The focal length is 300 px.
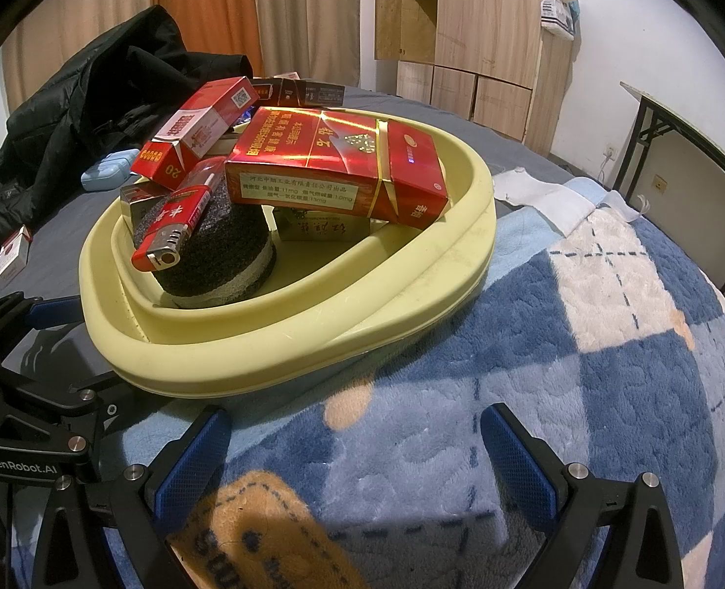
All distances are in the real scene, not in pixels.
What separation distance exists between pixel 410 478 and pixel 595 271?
0.14 metres

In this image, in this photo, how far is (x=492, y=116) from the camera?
1.12 m

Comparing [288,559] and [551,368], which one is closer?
[288,559]

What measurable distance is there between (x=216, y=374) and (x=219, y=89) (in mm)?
137

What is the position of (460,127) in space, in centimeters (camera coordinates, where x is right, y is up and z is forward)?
(10.7, 18.1, 27.8)

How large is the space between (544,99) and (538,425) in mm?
1400

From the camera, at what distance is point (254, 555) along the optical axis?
2.33 inches

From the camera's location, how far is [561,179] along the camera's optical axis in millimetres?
211

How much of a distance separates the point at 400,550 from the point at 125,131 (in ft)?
1.60

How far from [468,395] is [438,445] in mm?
20

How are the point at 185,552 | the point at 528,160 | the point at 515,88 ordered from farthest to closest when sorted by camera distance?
the point at 515,88, the point at 528,160, the point at 185,552

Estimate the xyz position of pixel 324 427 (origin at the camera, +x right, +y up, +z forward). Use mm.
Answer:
(-11, -40, 85)

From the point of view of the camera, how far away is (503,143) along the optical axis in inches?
10.00

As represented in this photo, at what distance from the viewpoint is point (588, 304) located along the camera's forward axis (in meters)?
0.12

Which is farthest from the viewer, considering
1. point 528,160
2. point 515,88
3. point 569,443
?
point 515,88

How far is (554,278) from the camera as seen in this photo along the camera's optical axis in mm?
125

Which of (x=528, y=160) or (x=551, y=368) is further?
(x=528, y=160)

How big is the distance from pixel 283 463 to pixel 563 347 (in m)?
0.11

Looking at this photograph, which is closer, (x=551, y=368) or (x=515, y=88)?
(x=551, y=368)

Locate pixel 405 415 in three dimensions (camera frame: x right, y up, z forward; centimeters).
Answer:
(1.4, -3.7, 8.7)

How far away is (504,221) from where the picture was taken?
0.501 feet

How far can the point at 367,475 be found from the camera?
75 mm

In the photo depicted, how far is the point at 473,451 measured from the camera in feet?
0.26
